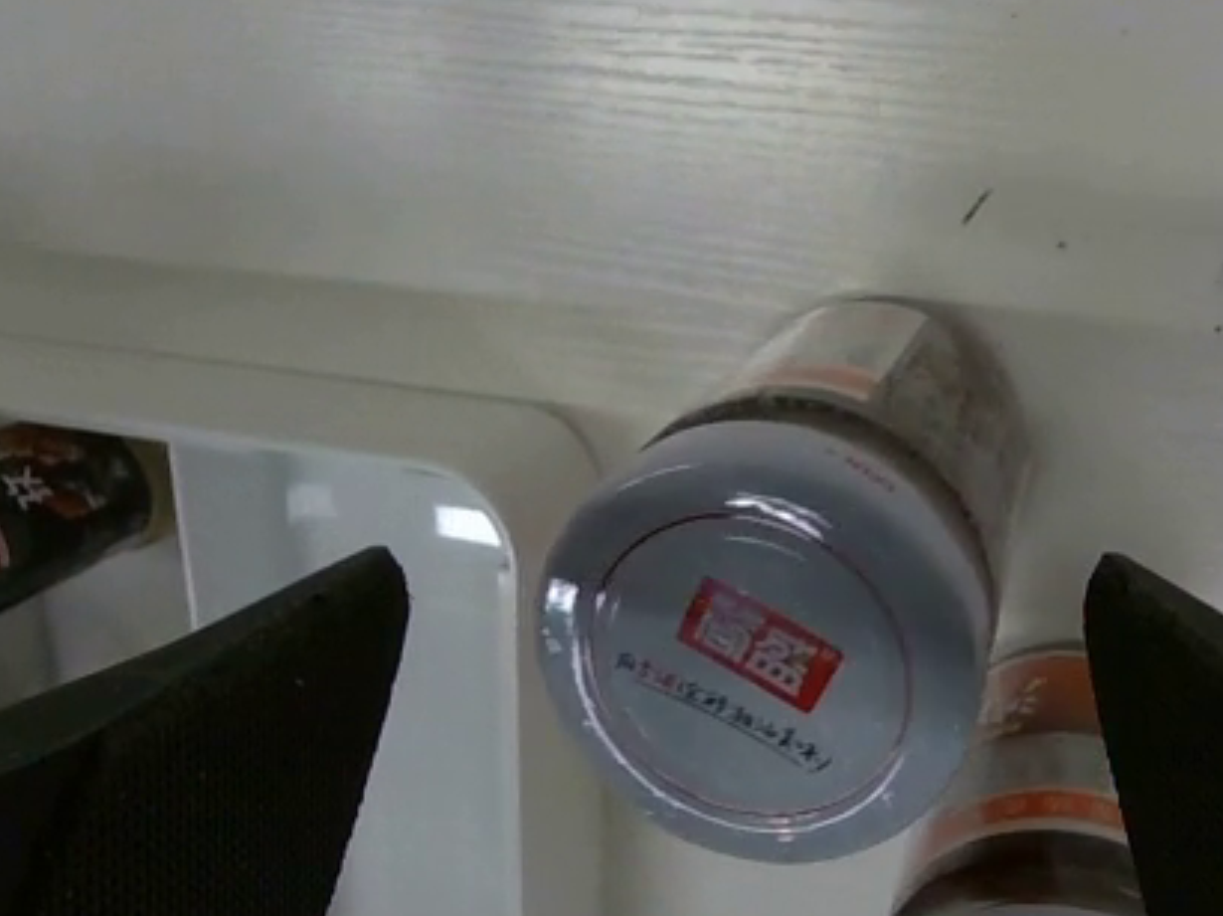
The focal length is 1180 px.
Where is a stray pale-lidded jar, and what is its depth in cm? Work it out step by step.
Location: (765, 637)
Endpoints: (565, 529), (992, 613)
Span in the image = sqrt((992 - 565)^2 + (613 - 529)^2) = 435 px
True span: about 5.7 cm
Distance = focal length * true span / span in the image = 1180 * 5.7 / 435 = 15.5 cm
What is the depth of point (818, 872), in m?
0.28
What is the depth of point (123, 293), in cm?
27.8
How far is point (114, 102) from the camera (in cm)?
26.3
